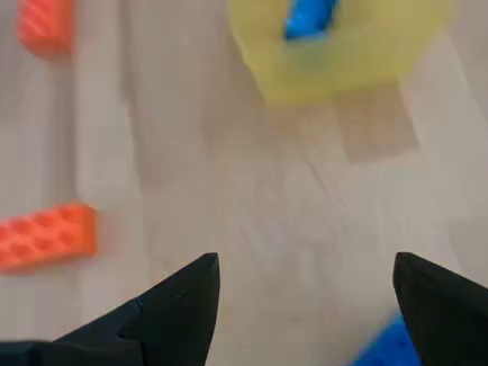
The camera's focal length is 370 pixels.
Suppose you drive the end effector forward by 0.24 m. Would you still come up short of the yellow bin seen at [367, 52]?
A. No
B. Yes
A
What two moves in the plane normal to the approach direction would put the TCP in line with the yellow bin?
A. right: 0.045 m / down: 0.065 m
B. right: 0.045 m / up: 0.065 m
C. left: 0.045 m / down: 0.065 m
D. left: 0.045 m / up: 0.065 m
B
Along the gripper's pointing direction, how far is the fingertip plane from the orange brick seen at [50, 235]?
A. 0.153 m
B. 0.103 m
B
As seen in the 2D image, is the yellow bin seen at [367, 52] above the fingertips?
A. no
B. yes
B
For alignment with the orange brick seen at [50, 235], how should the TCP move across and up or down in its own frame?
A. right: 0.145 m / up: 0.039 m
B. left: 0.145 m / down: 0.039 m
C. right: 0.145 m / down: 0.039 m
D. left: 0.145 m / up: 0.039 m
B
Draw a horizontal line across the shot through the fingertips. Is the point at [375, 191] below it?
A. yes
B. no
B
